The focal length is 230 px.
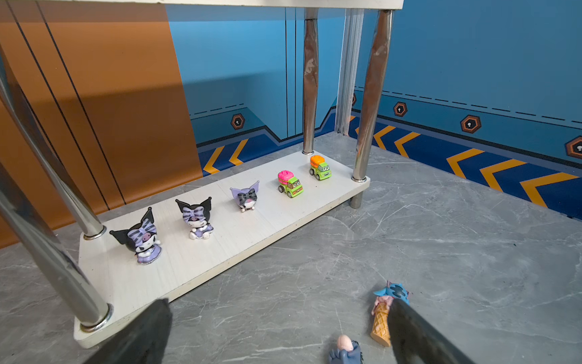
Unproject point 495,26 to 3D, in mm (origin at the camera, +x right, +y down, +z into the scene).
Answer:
(469, -336, 550)

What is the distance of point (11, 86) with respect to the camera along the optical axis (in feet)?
0.76

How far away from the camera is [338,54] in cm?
82.0

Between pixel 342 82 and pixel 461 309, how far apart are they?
752 mm

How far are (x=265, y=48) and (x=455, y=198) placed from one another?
603mm

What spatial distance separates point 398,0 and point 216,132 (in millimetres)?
490

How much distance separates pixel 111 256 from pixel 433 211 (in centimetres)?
59.6

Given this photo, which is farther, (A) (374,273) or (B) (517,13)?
(B) (517,13)

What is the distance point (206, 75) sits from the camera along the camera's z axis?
0.56 metres

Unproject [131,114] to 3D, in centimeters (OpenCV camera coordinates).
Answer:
(-36.2, -14.2, 48.9)

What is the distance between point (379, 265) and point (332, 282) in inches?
3.53

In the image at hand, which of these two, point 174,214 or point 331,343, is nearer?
point 331,343

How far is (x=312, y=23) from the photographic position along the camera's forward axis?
45.0 centimetres

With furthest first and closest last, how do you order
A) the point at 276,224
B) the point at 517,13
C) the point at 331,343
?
1. the point at 517,13
2. the point at 276,224
3. the point at 331,343

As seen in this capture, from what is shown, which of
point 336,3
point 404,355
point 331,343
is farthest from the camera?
point 331,343

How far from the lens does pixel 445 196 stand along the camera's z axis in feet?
1.79

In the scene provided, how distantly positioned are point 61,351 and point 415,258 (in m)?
0.53

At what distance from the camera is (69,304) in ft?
0.70

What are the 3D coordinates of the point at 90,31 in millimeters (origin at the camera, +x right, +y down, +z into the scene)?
(-376, -263, 401)

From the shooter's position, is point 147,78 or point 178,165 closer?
point 147,78

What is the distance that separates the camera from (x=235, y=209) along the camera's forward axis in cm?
39.7

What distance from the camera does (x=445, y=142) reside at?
0.70m

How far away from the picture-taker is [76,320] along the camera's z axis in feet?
0.78
